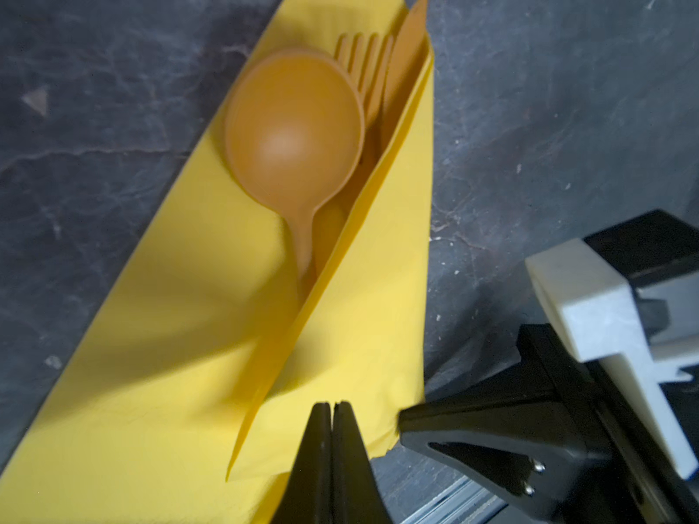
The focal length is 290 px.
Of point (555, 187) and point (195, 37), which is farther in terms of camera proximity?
point (555, 187)

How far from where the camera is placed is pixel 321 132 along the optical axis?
87 mm

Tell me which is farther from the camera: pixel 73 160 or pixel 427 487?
pixel 427 487

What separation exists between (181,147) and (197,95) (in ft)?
0.046

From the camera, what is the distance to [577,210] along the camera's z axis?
0.201 metres

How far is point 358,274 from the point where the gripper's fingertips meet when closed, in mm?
49

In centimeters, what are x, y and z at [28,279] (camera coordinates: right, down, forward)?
(-8.6, 0.4, 7.3)

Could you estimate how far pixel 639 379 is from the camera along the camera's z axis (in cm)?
10.9

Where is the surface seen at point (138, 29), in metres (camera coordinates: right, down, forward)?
(-0.052, -0.054, 0.067)

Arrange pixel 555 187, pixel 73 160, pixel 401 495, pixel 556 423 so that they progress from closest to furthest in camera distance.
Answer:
pixel 73 160 < pixel 556 423 < pixel 555 187 < pixel 401 495

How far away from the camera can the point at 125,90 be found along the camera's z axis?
0.229 feet

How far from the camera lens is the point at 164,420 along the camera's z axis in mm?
104

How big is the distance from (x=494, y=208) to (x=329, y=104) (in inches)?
4.36

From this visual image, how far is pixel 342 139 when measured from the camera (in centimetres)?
8.9

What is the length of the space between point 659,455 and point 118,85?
22.4 cm

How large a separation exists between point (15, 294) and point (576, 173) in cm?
25.8

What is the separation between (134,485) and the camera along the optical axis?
0.107m

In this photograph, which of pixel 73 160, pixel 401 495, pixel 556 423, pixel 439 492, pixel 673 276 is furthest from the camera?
pixel 439 492

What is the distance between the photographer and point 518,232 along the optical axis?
6.92 inches

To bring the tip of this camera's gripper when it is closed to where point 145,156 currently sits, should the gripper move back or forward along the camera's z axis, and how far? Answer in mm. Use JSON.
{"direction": "back", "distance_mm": 19}

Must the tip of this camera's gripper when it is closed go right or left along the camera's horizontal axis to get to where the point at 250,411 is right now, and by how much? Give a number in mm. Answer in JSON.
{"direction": "left", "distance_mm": 31}

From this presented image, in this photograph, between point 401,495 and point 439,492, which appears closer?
point 401,495

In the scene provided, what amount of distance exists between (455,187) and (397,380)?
9.1 centimetres

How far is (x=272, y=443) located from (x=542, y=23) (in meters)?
0.205

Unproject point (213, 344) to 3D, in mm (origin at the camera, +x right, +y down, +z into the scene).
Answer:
(-49, 28, 104)

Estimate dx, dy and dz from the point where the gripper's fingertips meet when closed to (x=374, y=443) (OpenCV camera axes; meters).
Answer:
(0.020, 0.044, 0.068)

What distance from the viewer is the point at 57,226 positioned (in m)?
0.072
